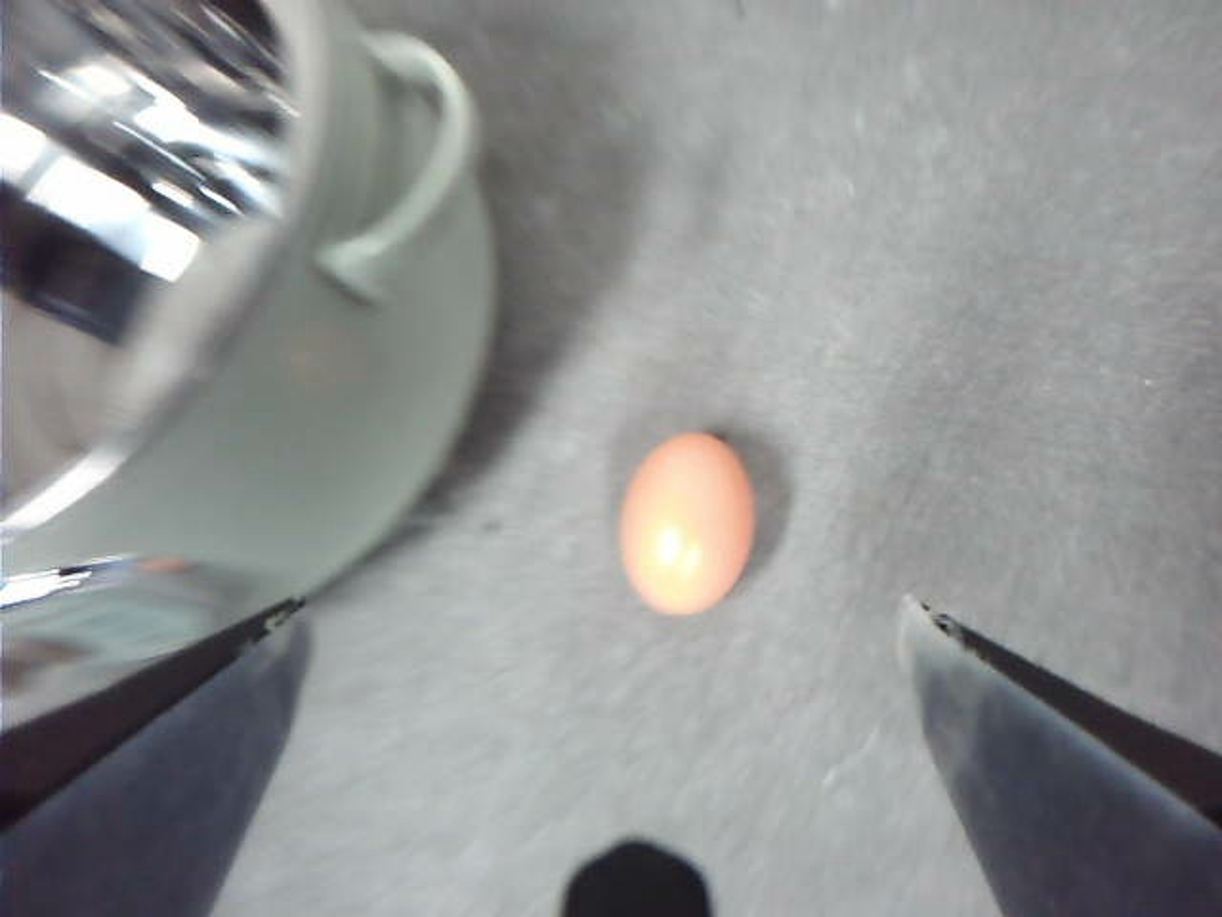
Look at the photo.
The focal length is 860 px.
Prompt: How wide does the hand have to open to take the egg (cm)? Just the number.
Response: 4

